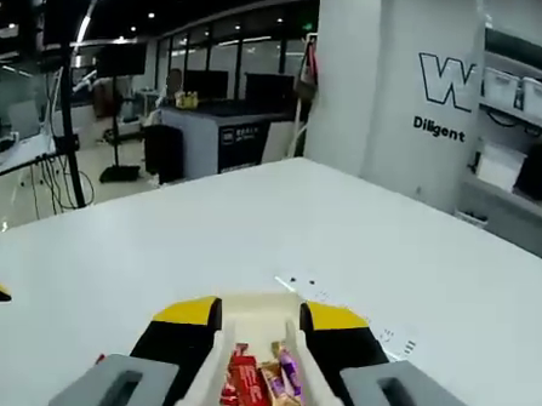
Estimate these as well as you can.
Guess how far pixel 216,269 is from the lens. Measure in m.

Its depth is about 0.440 m.

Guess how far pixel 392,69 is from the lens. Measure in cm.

206.6 cm, roughly.

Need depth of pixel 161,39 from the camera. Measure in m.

I'd say 4.637 m.

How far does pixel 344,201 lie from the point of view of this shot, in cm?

Depth: 75.0 cm.

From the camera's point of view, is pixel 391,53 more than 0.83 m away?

yes

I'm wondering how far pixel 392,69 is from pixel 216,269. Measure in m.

Looks like 2.514 m.

